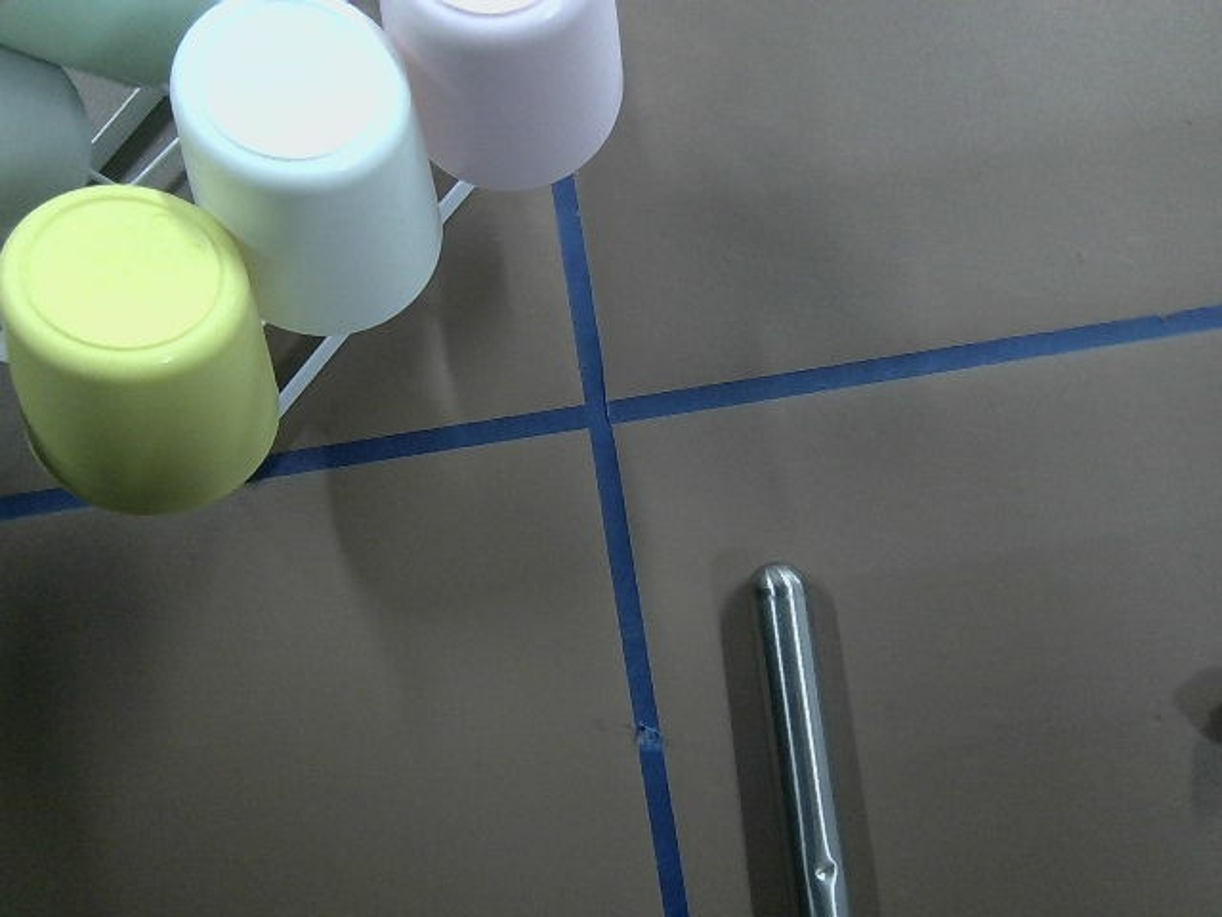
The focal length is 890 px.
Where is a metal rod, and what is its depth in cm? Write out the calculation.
Position in the image: (791, 660)
Edge pixels: (778, 744), (825, 738)
Size in pixels = √((825 - 778)² + (744 - 738)²) = 47 px
True size ≈ 1.9 cm
Distance from the camera = focal length · true size / size in pixels = 890 · 1.9 / 47 = 36.0 cm
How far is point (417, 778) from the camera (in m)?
0.37
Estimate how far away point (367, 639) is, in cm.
36.8
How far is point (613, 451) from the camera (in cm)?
36.7
